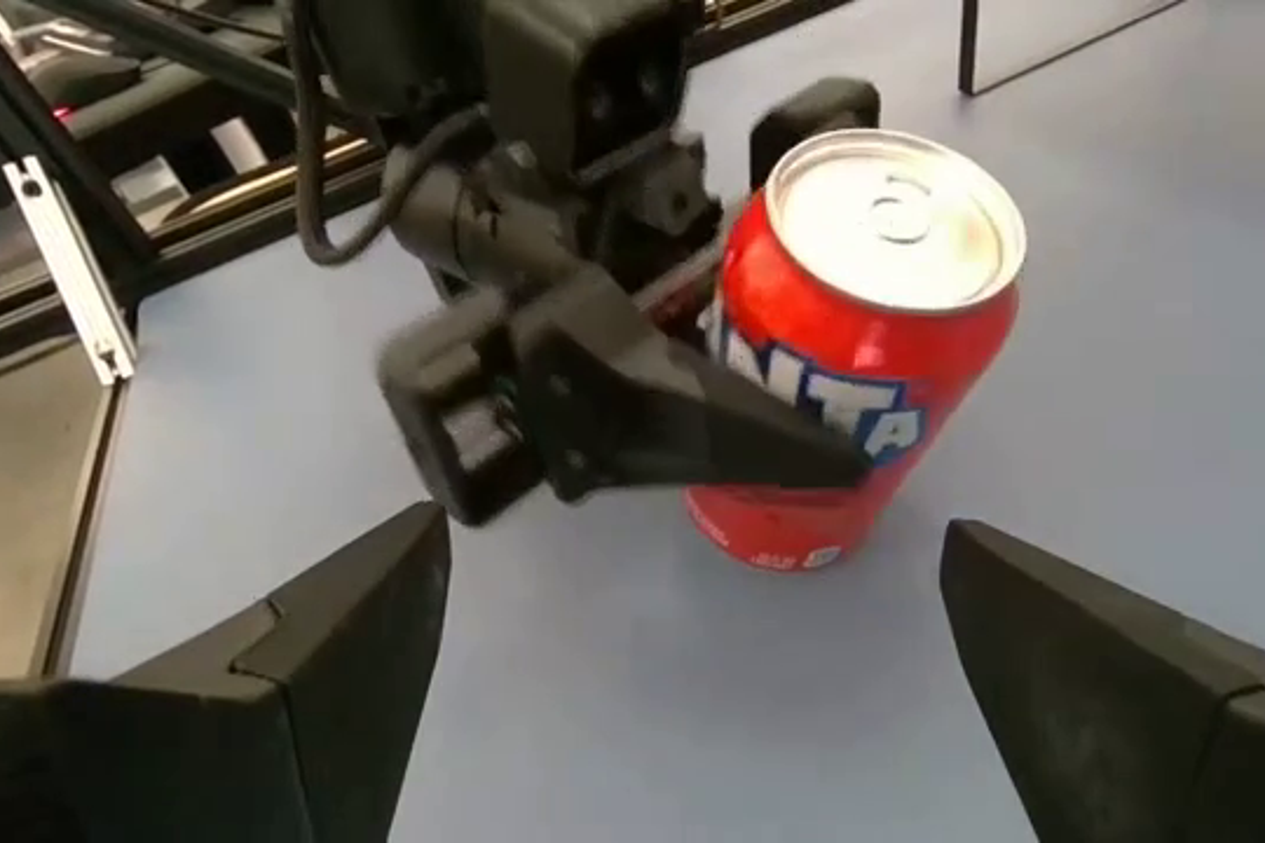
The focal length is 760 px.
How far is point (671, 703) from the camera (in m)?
0.217
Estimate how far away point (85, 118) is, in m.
0.696
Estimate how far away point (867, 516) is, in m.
0.206
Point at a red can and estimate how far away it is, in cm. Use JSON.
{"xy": [860, 317], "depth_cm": 14.5}
